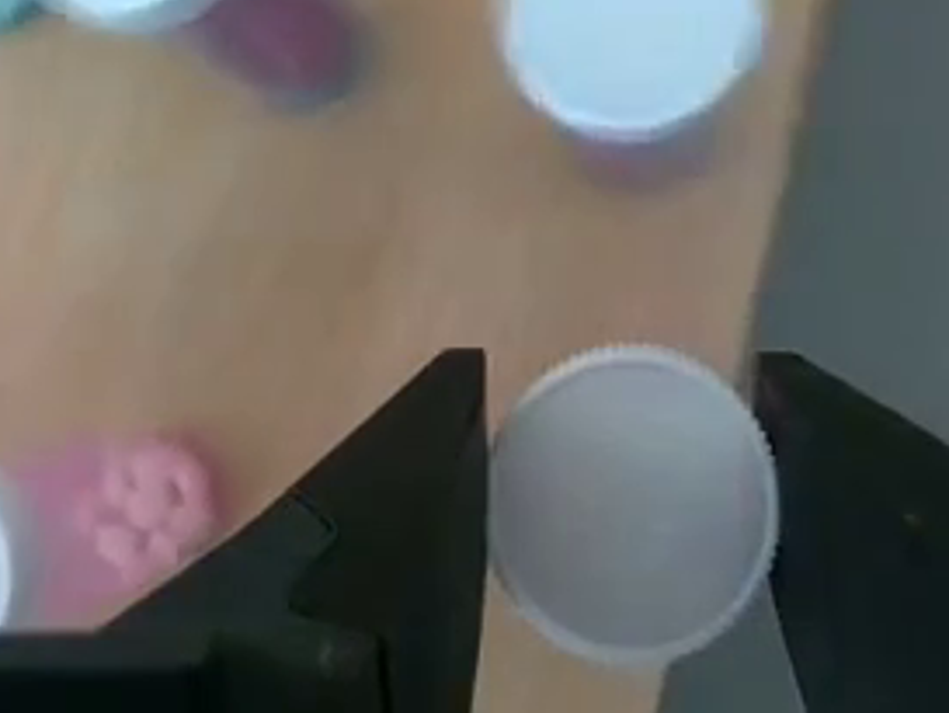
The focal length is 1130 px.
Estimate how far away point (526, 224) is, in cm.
17.5
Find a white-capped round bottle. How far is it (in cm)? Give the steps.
Location: (623, 506)
Opposite edges: (626, 664), (642, 348)
Apparent span = √((642 - 626)² + (664 - 348)²) = 316 px
Real span ≈ 2.6 cm
Depth = focal length × real span / apparent span = 1130 × 2.6 / 316 = 9.3 cm
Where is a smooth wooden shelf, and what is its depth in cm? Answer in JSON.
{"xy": [408, 266], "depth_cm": 17.6}
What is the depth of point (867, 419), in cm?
8.8
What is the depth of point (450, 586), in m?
0.081
